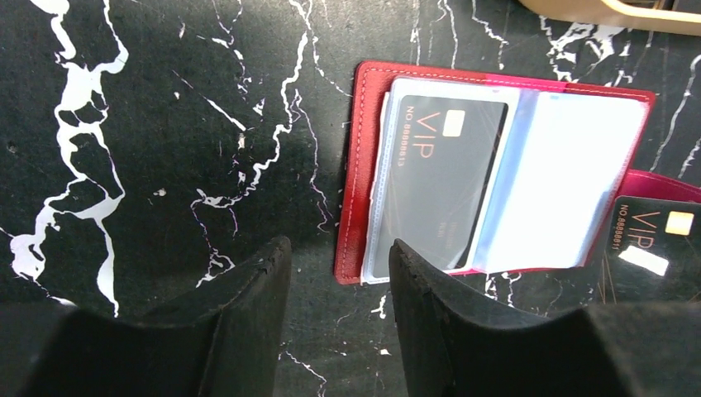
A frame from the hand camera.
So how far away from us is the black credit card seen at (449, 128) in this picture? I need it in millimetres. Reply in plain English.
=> It's about 151 millimetres away.
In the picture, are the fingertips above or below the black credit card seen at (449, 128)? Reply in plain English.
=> In the picture, the fingertips are below the black credit card seen at (449, 128).
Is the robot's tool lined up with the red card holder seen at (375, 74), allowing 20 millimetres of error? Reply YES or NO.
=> NO
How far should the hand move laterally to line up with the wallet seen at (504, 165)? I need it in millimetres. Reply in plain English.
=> My estimate is 78 millimetres right.
